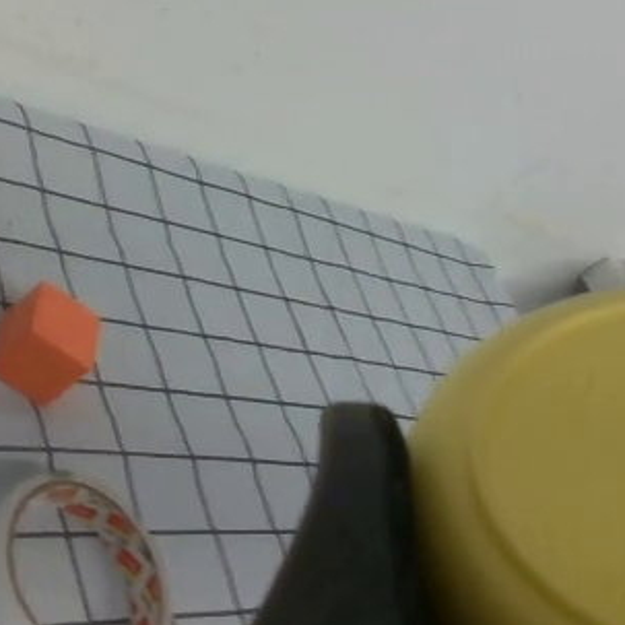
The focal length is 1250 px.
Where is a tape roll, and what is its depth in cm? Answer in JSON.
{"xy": [81, 500], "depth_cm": 55.5}
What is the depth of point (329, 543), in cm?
9.4
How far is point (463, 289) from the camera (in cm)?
102.1
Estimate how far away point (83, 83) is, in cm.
71.3
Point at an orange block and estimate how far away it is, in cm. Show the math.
Location: (44, 345)
Edge pixels: (14, 389), (76, 301)
Span in the image = √((76 - 14)² + (389 - 301)²) = 108 px
Actual span ≈ 4.8 cm
Depth = focal length · actual span / span in the image = 1250 · 4.8 / 108 = 55.6 cm
